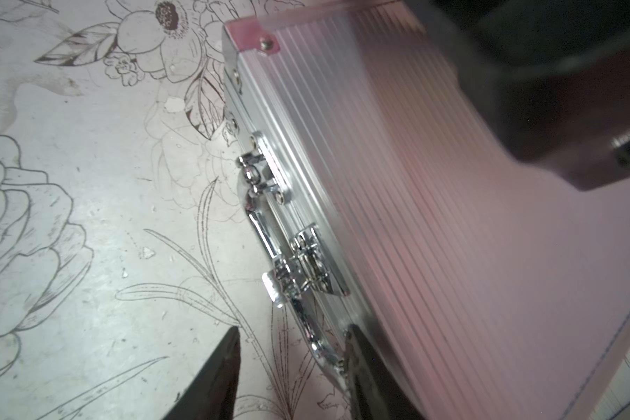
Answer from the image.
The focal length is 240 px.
What's the distance to the metal handle located at (x=265, y=233) from the camera position, in centimeters? A rough figure will do.
13 centimeters.
Give me the fingertip distance to the latch located at (x=312, y=261). Use centimeters. A rough figure will do.
3 centimeters.
Can you confirm the metal handle located at (x=265, y=233) lies to the right of the end effector?
No.
